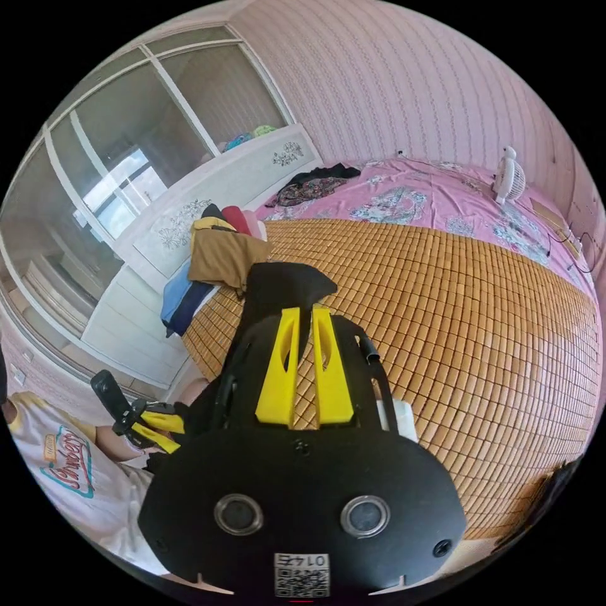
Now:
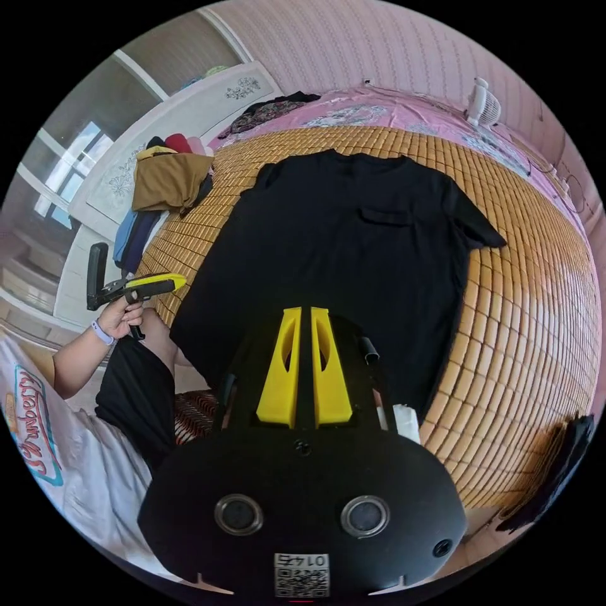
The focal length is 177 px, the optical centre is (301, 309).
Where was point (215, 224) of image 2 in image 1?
hidden
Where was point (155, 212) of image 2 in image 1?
[210, 284]
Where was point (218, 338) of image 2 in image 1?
hidden
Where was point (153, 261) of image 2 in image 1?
[206, 334]
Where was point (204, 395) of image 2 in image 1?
hidden
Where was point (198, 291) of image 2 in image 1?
hidden
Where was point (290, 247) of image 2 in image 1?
hidden
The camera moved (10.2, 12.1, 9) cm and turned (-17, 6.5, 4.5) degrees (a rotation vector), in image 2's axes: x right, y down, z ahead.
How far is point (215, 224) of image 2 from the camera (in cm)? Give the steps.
Same point in image 1: hidden, so can't triangulate
Depth ≈ 39.3 cm
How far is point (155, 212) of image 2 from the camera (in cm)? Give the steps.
Same point in image 1: (210, 284)
Lens distortion: too large to triangulate
Depth ≈ 49.8 cm
